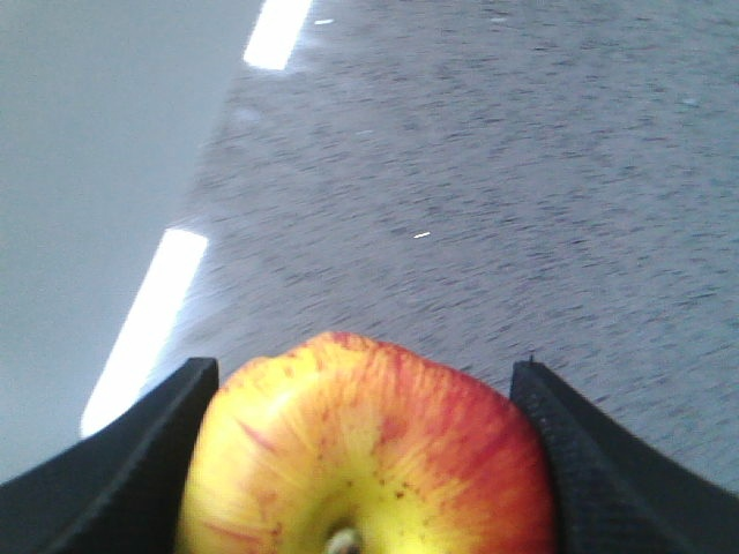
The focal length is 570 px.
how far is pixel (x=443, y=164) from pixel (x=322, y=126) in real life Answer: 6.6 centimeters
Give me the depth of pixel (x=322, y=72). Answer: 31.0 centimeters
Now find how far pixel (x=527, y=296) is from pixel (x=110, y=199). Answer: 20.3 centimeters
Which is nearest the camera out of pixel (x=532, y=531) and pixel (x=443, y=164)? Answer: pixel (x=532, y=531)
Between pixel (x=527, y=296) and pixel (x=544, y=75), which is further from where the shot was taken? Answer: pixel (x=544, y=75)
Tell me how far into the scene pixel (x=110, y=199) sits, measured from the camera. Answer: 27.8 centimeters
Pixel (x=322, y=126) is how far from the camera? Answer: 29.5 centimeters
